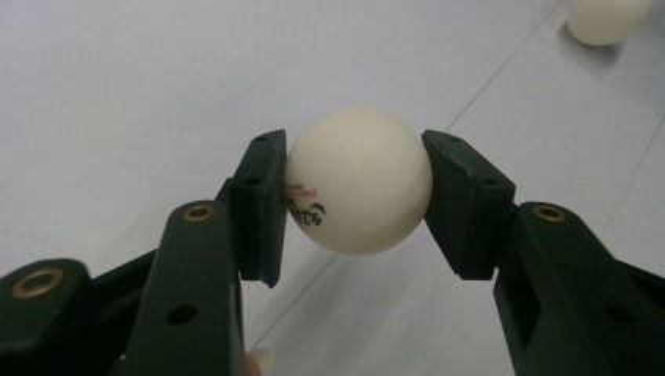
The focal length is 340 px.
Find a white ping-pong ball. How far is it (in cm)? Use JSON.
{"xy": [358, 168], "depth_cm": 9.5}
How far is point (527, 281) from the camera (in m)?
0.075
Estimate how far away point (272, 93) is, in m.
0.182
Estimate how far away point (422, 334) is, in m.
0.138
